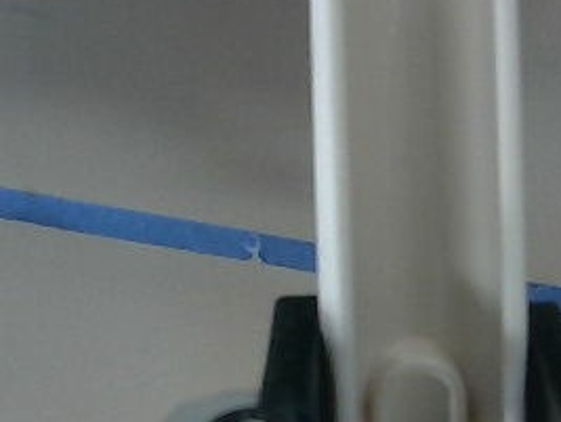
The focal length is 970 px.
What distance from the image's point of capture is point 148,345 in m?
0.292

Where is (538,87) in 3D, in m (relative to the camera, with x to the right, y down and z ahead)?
(0.074, -0.035, 0.273)

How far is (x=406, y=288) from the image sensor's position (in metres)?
0.152

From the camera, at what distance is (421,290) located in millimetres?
152

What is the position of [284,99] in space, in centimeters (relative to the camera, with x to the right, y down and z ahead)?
(0.1, -3.2, 27.8)

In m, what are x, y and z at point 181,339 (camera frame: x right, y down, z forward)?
(-0.029, 0.037, 0.291)

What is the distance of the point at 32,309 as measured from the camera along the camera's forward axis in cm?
29.2

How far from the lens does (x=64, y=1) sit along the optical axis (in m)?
0.272

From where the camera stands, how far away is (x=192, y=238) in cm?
28.5

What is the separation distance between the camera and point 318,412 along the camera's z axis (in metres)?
0.129

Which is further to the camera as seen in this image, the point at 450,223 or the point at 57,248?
the point at 57,248

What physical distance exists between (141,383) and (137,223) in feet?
0.158

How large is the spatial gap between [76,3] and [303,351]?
16.6 cm

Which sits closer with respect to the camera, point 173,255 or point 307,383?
point 307,383

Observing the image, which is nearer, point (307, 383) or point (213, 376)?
point (307, 383)

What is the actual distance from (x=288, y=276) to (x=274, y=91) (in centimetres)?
5.4

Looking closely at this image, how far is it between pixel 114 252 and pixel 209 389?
0.162 feet

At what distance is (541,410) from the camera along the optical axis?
0.132m

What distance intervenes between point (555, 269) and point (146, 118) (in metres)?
0.128

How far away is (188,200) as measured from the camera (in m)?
0.284
